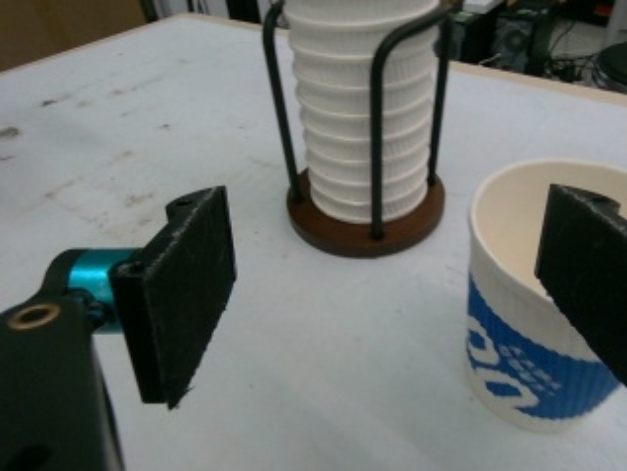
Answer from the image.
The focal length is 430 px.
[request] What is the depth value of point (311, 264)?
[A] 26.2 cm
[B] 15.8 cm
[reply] A
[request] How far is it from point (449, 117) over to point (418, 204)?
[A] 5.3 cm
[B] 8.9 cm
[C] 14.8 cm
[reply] C
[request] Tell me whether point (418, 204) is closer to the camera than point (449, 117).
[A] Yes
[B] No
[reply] A
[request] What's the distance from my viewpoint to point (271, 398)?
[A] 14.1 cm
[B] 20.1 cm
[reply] B
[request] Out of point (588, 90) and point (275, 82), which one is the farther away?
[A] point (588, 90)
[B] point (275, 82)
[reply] A
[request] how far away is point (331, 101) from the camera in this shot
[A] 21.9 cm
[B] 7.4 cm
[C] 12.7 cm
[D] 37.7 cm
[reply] A
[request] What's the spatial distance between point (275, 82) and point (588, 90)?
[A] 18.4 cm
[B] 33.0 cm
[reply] B
